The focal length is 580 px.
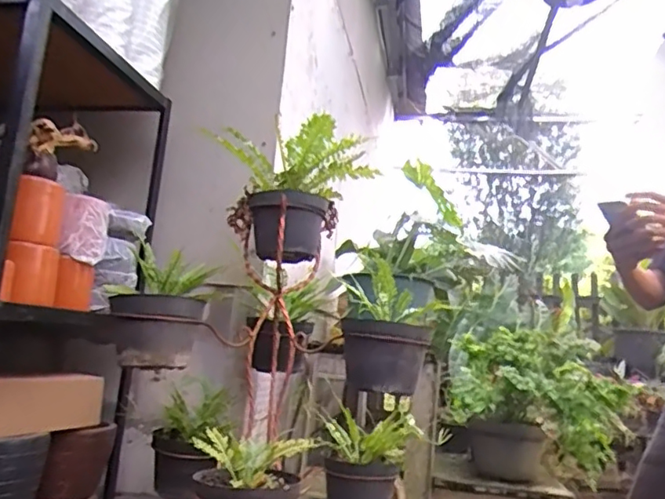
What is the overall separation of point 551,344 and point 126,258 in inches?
48.70

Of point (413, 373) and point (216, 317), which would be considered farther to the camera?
point (216, 317)

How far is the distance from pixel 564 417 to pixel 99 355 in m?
1.204

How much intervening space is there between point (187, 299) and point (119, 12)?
0.774 metres

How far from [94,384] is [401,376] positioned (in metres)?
0.703

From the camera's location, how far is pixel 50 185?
3.678 feet

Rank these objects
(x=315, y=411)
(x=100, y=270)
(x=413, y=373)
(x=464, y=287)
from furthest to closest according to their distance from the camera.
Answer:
(x=464, y=287)
(x=315, y=411)
(x=100, y=270)
(x=413, y=373)

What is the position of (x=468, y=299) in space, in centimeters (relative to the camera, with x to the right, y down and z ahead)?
(60.3, 22.1, 258.5)

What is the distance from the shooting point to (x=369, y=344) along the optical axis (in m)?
1.088

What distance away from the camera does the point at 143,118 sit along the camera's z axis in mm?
1568

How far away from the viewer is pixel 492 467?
158.2 cm

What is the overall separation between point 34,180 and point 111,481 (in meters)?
0.812

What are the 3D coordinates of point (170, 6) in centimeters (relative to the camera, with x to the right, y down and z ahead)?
(-44.6, -66.8, 160.5)

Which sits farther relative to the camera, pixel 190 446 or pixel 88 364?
pixel 88 364

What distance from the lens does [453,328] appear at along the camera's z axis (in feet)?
8.363

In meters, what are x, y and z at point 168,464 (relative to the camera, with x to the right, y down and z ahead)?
(-0.353, 0.462, 1.252)

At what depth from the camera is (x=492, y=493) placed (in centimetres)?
157.8

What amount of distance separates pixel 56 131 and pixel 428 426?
1.252m

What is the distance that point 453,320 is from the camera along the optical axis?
2.547 metres

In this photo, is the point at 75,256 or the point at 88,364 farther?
the point at 88,364

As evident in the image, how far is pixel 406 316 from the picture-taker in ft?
3.762

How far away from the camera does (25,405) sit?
1197 mm

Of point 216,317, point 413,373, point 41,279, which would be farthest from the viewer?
point 216,317
